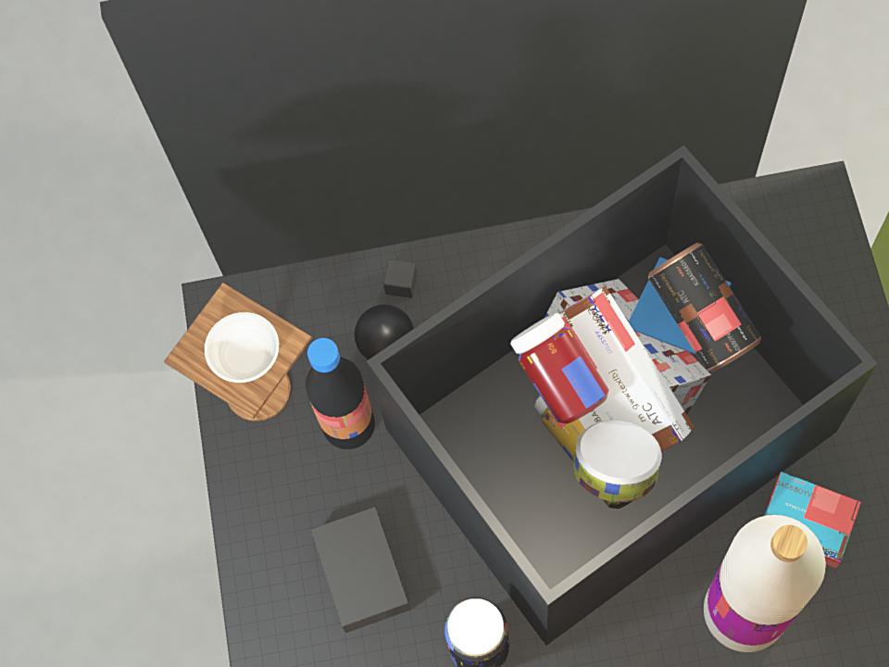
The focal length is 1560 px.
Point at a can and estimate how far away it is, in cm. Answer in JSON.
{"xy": [705, 308], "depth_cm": 158.6}
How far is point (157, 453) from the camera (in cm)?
265.0
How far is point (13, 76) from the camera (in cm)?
293.6
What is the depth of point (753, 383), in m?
1.742
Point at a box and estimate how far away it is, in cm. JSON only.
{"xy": [360, 570], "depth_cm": 165.3}
